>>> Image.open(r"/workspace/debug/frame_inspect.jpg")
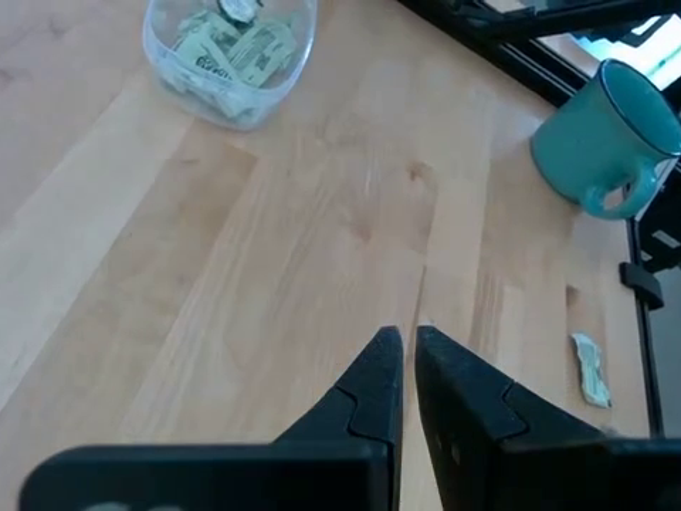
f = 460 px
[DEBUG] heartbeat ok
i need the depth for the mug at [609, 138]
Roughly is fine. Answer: Measured from the camera, the mug at [609, 138] is 390 millimeters away.
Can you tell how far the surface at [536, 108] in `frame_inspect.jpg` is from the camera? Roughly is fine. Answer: The distance between the lens and the surface at [536, 108] in `frame_inspect.jpg` is 509 millimeters.
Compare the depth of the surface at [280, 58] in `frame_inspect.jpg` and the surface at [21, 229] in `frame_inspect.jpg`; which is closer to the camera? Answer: The surface at [280, 58] in `frame_inspect.jpg` and the surface at [21, 229] in `frame_inspect.jpg` differ in depth, and the closer of them is the surface at [21, 229] in `frame_inspect.jpg`.
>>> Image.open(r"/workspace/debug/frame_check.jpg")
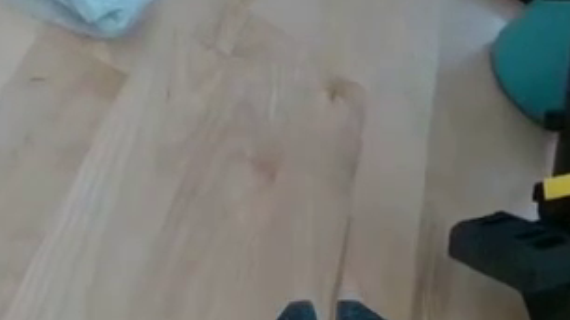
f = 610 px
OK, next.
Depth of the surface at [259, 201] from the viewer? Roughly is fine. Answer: The estimated depth of the surface at [259, 201] from the camera is 312 millimeters.
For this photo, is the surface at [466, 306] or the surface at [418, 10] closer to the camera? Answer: Measured from the camera, the closer of the surface at [466, 306] and the surface at [418, 10] is the surface at [466, 306].
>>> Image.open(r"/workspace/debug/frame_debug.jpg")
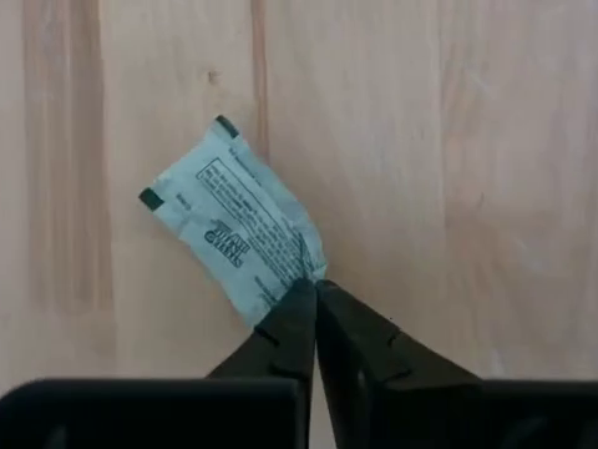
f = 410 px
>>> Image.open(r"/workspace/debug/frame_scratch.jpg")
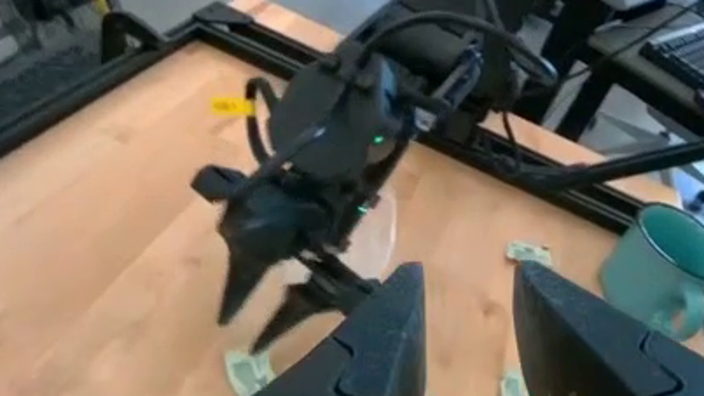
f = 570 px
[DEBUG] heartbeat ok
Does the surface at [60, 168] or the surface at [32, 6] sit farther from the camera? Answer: Out of the surface at [60, 168] and the surface at [32, 6], the one further from the camera is the surface at [32, 6].
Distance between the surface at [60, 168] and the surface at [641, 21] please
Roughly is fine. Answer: The direct distance between the surface at [60, 168] and the surface at [641, 21] works out to 1099 millimeters.
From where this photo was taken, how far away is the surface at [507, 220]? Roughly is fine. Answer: Along the camera's viewing axis, the surface at [507, 220] is 662 millimeters out.
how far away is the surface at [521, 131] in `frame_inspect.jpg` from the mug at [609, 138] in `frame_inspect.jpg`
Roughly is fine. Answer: The segment joining the mug at [609, 138] in `frame_inspect.jpg` and the surface at [521, 131] in `frame_inspect.jpg` has a length of 99 millimeters.
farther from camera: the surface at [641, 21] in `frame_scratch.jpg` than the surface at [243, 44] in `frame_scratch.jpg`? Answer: yes
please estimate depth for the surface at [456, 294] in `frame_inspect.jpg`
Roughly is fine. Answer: The picture puts the surface at [456, 294] in `frame_inspect.jpg` at a depth of 336 millimeters.
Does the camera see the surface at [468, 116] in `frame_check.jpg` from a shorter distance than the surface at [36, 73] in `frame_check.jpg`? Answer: no
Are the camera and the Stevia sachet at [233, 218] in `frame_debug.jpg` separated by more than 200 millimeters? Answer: no
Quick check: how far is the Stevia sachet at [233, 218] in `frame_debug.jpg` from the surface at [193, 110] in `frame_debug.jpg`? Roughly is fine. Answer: The distance from the Stevia sachet at [233, 218] in `frame_debug.jpg` to the surface at [193, 110] in `frame_debug.jpg` is 35 millimeters.
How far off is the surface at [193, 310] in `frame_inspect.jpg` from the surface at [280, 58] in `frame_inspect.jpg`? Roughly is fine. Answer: The distance separating the surface at [280, 58] in `frame_inspect.jpg` and the surface at [193, 310] in `frame_inspect.jpg` is roughly 176 millimeters.
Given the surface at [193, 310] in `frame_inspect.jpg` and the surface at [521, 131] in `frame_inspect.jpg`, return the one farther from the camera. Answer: Depth comparison of the surface at [193, 310] in `frame_inspect.jpg` and the surface at [521, 131] in `frame_inspect.jpg`: the farther is the surface at [521, 131] in `frame_inspect.jpg`.
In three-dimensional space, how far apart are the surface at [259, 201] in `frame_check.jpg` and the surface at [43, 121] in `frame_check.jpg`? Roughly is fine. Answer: Taking depth into account, the surface at [259, 201] in `frame_check.jpg` and the surface at [43, 121] in `frame_check.jpg` are 112 millimeters apart.
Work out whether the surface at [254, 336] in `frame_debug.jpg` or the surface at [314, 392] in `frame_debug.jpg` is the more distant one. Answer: Checking the surface at [254, 336] in `frame_debug.jpg` against the surface at [314, 392] in `frame_debug.jpg`, the farther from the camera turns out to be the surface at [314, 392] in `frame_debug.jpg`.
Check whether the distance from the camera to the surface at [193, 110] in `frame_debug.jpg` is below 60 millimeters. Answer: no
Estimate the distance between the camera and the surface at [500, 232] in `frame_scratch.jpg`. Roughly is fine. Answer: The camera is separated from the surface at [500, 232] in `frame_scratch.jpg` by 642 millimeters.
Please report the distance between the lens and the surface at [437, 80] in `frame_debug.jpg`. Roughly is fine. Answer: The camera is separated from the surface at [437, 80] in `frame_debug.jpg` by 116 millimeters.
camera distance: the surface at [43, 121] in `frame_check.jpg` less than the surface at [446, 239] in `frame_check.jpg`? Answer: yes
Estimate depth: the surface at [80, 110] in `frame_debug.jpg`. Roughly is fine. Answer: The surface at [80, 110] in `frame_debug.jpg` is at a depth of 118 millimeters.
